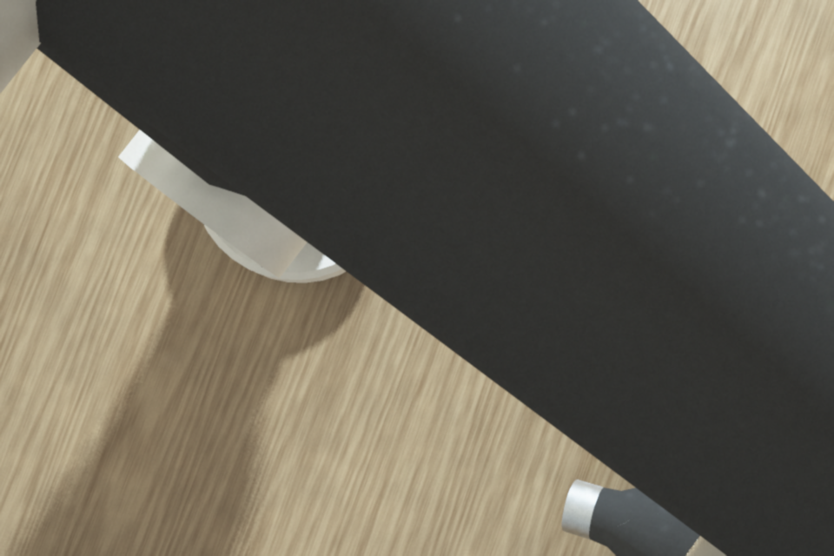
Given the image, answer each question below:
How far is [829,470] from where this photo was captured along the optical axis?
196mm

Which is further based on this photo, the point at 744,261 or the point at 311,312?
the point at 311,312

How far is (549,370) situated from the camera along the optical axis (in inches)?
7.31

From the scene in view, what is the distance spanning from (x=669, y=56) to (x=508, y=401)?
1.547ft

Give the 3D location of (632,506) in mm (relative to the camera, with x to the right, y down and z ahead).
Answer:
(116, 123, 559)

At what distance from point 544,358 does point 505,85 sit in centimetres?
5.2

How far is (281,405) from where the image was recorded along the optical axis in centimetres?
63.5

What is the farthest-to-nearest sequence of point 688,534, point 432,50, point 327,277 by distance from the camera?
point 327,277, point 688,534, point 432,50

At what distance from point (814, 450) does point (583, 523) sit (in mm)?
393

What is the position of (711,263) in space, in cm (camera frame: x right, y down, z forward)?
(5.0, -0.2, 17.5)

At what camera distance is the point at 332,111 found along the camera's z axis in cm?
15.3

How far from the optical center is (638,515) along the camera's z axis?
0.552 m

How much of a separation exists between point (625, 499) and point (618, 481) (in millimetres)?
66

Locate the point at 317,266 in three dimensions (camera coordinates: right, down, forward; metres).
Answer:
(-0.058, -0.007, 0.606)

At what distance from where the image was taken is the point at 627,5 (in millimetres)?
176

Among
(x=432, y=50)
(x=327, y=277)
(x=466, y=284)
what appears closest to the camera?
(x=432, y=50)

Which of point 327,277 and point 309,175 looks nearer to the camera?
point 309,175

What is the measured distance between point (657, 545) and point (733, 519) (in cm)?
34.8

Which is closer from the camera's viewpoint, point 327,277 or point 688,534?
point 688,534

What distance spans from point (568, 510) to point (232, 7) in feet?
1.555

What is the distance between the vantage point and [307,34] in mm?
147

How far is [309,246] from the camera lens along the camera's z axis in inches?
23.89

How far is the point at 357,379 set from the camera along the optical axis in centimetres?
63.6
